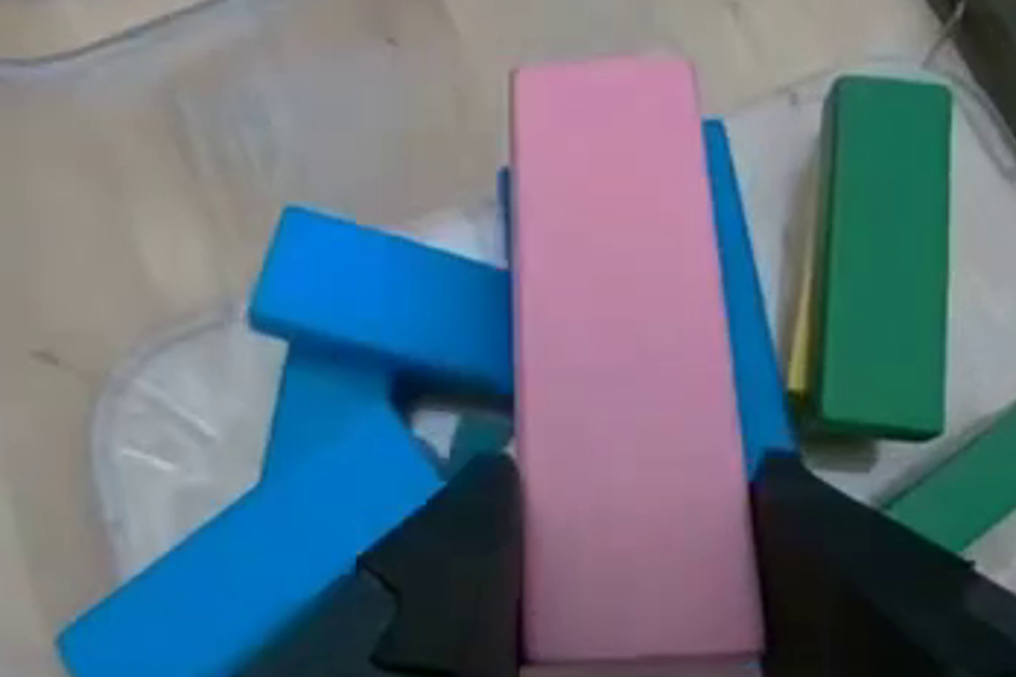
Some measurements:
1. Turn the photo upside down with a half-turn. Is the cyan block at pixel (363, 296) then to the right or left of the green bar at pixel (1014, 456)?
right
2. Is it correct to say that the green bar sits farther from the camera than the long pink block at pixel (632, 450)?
yes
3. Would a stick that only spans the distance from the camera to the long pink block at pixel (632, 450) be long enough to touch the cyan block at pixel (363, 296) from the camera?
no
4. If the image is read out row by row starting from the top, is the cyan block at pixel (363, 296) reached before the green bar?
yes
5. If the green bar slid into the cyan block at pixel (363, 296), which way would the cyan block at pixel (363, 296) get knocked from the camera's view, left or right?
left
